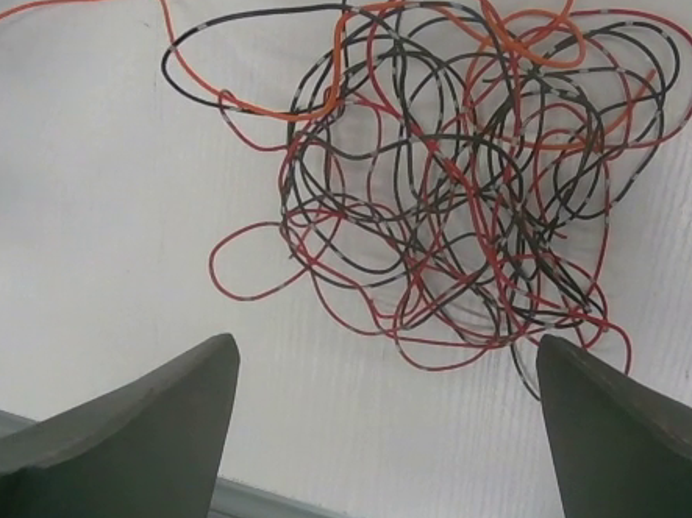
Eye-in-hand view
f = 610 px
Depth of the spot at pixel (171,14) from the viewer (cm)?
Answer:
30.5 cm.
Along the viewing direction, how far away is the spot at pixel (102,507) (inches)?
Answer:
3.4 in.
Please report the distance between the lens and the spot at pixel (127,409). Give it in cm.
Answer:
10.0 cm.
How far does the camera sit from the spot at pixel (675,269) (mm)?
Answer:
228 mm.
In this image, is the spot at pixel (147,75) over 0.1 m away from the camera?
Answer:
Yes.
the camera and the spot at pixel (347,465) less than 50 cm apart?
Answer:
Yes.
